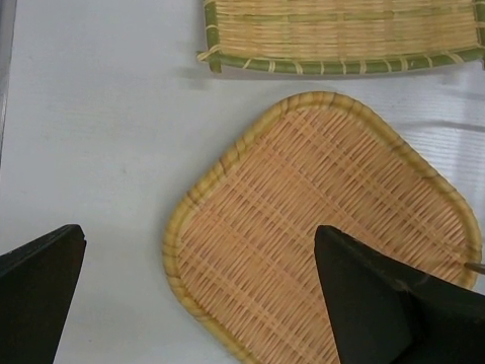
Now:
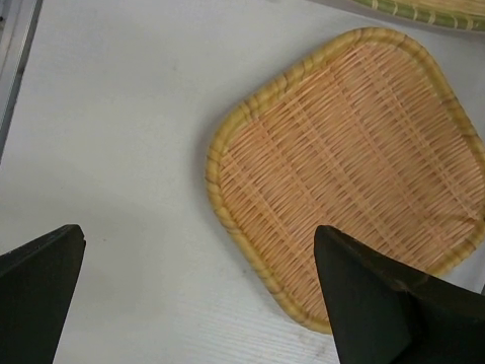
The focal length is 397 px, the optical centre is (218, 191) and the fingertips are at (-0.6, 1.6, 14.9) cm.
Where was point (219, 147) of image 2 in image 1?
[171, 241]
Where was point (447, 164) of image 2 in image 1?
[415, 209]
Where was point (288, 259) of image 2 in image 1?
[264, 335]
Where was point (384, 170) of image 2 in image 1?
[350, 227]
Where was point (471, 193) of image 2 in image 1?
[449, 235]
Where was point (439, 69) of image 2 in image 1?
[379, 118]
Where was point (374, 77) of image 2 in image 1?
[314, 139]
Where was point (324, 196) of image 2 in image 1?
[292, 264]
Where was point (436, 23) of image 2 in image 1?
[369, 72]
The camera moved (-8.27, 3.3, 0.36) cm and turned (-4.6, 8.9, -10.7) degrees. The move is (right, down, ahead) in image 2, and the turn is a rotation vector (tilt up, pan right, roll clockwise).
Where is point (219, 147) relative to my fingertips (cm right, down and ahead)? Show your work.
In image 1: (171, 241)
Lens distortion: small
With the camera's turn undone = (171, 241) rotated by (4.6, -8.9, 10.7) degrees = (102, 194)
Shift in x = 102 - 219 = -117 px
Pixels from centre = 102 - 218 = -116 px
Depth = (focal length · move right - pixels from centre · move ahead) / shift = (397 · (-8.27) - (-116) · 0.36) / (-117) = (-3283.19 - (-41.76)) / (-117) = -3241.43 / (-117) = 27.7 cm
Right of the camera = (x - centre x) · depth / focal length = (219 - 218) · 27.7 / 397 = 0.1 cm
Down from the camera = (y - centre y) · depth / focal length = (147 - 191) · 27.7 / 397 = -3.1 cm
From the fingertips = (right, down, depth) - fingertips = (0.1, -3.1, 27.7) - (-0.6, 1.6, 14.9) = (0.7, -4.7, 12.8) cm
Between the fingers? no
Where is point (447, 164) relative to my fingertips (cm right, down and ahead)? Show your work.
In image 1: (415, 209)
Lens distortion: small
With the camera's turn undone = (415, 209) rotated by (4.6, -8.9, 10.7) degrees = (340, 206)
Shift in x = 340 - 447 = -107 px
Pixels from centre = 340 - 218 = 122 px
Depth = (focal length · move right - pixels from centre · move ahead) / shift = (397 · (-8.27) - 122 · 0.36) / (-107) = (-3283.19 - 43.92) / (-107) = -3327.11 / (-107) = 31.1 cm
Right of the camera = (x - centre x) · depth / focal length = (447 - 218) · 31.1 / 397 = 17.9 cm
Down from the camera = (y - centre y) · depth / focal length = (164 - 191) · 31.1 / 397 = -2.1 cm
From the fingertips = (right, down, depth) - fingertips = (17.9, -2.1, 31.1) - (-0.6, 1.6, 14.9) = (18.5, -3.7, 16.2) cm
Between the fingers? no
